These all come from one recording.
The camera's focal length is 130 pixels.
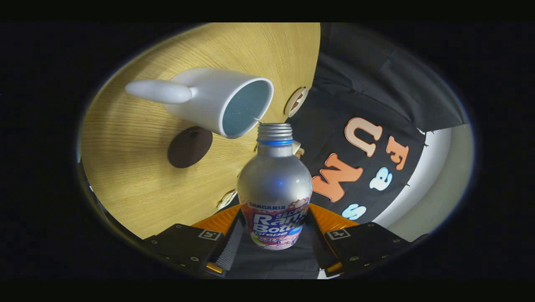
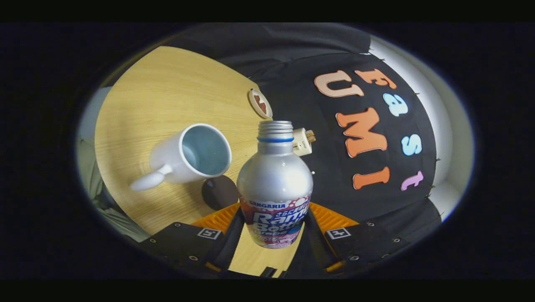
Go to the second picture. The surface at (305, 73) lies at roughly 83 cm from the camera.
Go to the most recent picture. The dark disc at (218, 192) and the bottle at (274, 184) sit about 21 cm from each other.
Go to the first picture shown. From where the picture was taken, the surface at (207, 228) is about 8 cm away.
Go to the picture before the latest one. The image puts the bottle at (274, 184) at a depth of 9 cm.
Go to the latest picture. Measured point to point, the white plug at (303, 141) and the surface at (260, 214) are 55 cm apart.
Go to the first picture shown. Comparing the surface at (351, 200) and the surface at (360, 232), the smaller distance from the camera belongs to the surface at (360, 232).
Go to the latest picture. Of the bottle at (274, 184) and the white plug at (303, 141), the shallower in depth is the bottle.
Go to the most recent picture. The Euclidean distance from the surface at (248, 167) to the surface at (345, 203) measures 94 cm.
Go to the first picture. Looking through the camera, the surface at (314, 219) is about 10 cm away.
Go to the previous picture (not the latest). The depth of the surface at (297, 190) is 10 cm.
